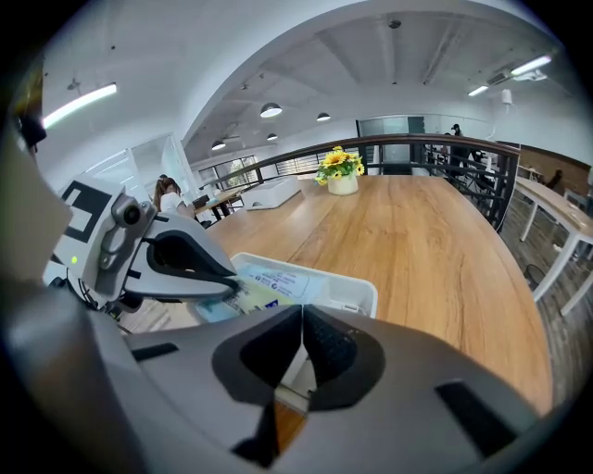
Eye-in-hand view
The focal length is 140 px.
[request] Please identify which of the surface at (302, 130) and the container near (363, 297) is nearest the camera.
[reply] The container near (363, 297).
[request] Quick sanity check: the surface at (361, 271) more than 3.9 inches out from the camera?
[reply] Yes.
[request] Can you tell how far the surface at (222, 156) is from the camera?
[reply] Approx. 178.5 inches.
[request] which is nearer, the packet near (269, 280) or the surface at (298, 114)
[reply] The packet near (269, 280).
